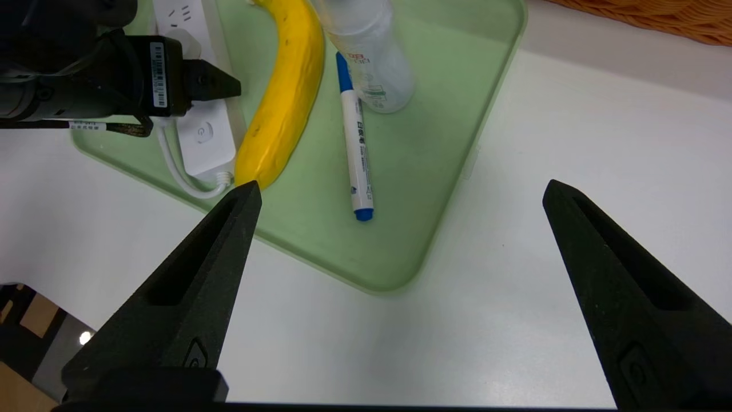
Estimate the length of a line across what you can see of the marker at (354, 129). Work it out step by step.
Actual size ~ 12.5 cm
Endpoints: (348, 70), (364, 220)
Size in the image = sqrt((364 - 348)**2 + (220 - 70)**2) = 151 px
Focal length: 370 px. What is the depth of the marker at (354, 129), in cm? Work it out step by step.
Distance from the camera = focal length * actual size / size in the image = 370 * 12.5 / 151 = 30.6 cm
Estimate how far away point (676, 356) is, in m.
0.061
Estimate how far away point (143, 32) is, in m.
0.383
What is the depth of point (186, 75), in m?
0.257
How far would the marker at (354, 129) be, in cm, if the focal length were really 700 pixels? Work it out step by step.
Distance from the camera = focal length * actual size / size in the image = 700 * 12.5 / 151 = 57.9 cm
